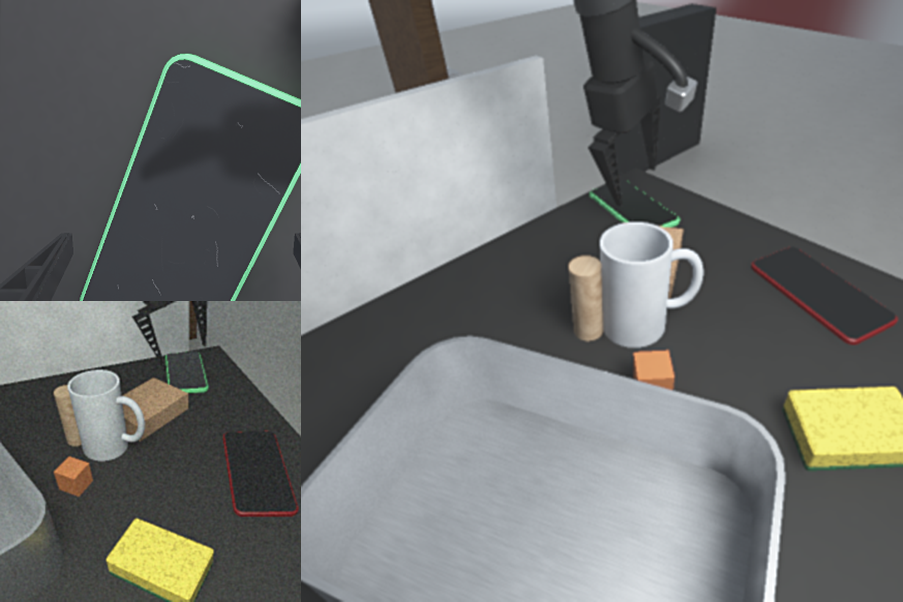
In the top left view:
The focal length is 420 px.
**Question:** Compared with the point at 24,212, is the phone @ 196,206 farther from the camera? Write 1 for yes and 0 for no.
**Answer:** 0

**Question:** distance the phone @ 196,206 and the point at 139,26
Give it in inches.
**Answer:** 3.3

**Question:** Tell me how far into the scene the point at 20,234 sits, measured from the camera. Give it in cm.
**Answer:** 23.0

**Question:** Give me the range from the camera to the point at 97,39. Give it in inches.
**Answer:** 7.5

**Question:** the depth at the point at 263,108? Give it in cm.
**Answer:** 16.8

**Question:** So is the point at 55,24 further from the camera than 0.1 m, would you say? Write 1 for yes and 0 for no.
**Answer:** 1

